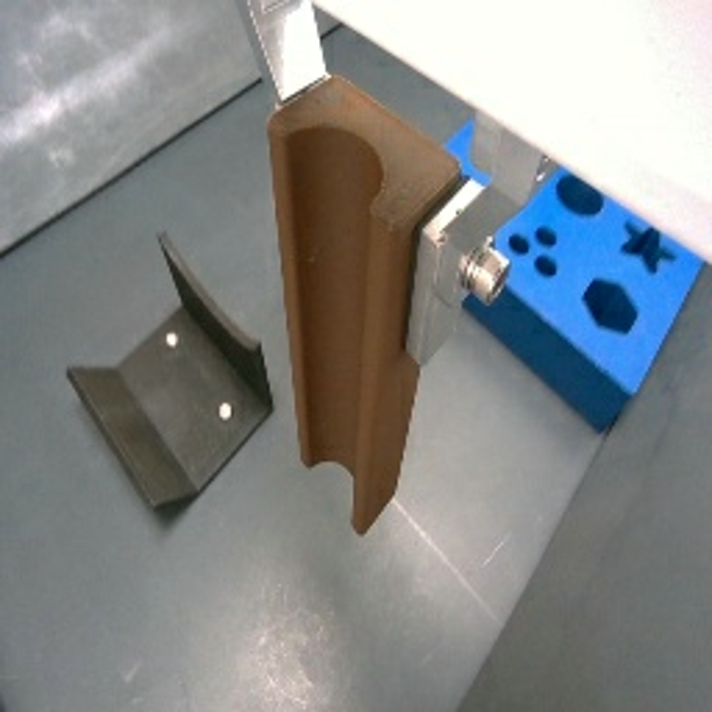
The spot at pixel <390, 229> and the spot at pixel <68, 390> differ in depth, and the closer of them is the spot at pixel <390, 229>.
The spot at pixel <579, 577> and the spot at pixel <543, 479> differ in depth, and the closer of them is the spot at pixel <579, 577>.
The spot at pixel <23, 682> and the spot at pixel <610, 273> differ in depth, and the closer of them is the spot at pixel <23, 682>.
The direct distance between the spot at pixel <68, 390> and the spot at pixel <390, 229> works out to 37 centimetres.
The camera is separated from the spot at pixel <476, 212> by 10 centimetres.
A straight line from the spot at pixel <23, 682> to the spot at pixel <476, 212> would be 35 centimetres long.
Going straight from the spot at pixel <610, 273> to the spot at pixel <579, 577> covers 19 centimetres.
